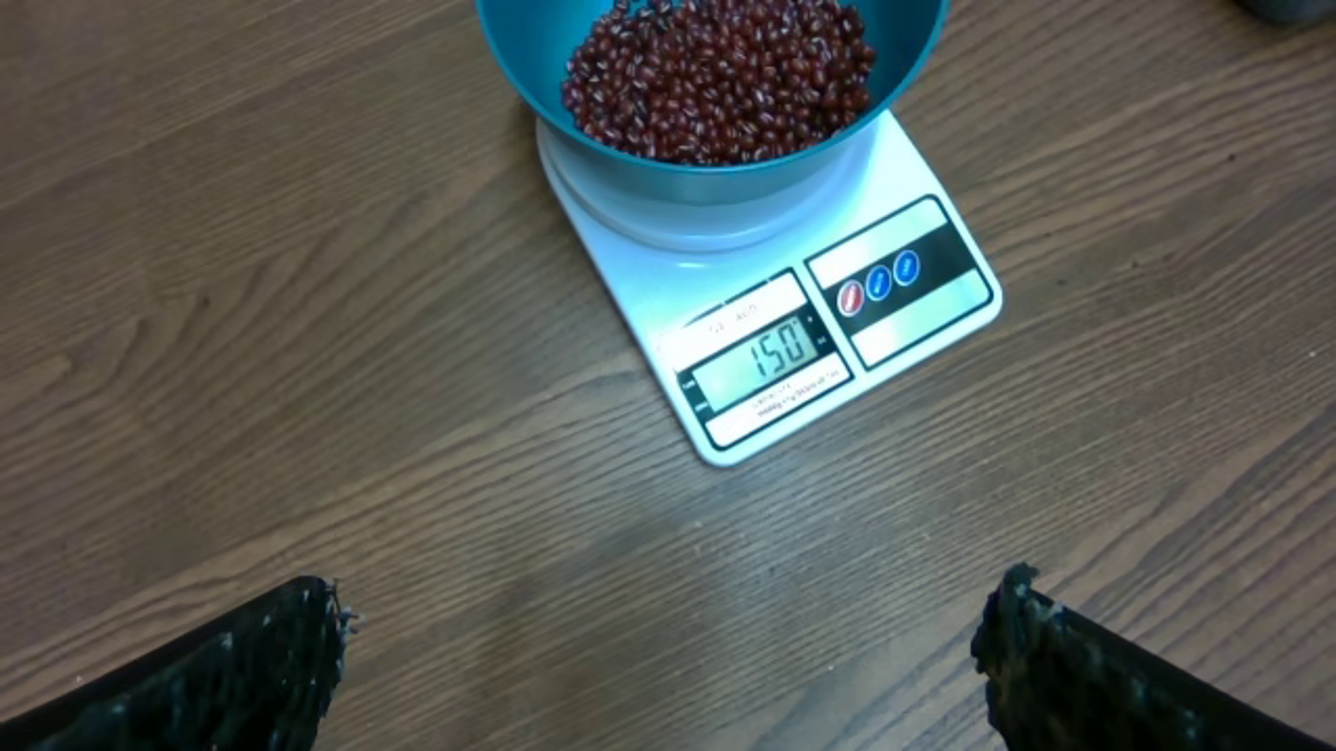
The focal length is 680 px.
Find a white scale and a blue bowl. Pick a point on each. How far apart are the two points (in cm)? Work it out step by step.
White scale: at (790, 293), depth: about 29.4 cm
Blue bowl: at (535, 30), depth: about 26.7 cm
Offset across the image: about 14.6 cm
Depth offset = 29.4 - 26.7 = 2.7 cm
Total distance = sqrt(offset across the image^2 + depth offset^2) = sqrt(14.6^2 + 2.7^2) = 14.8 cm
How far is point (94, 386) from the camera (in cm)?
31.6
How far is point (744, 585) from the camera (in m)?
0.289
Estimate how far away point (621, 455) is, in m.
0.302
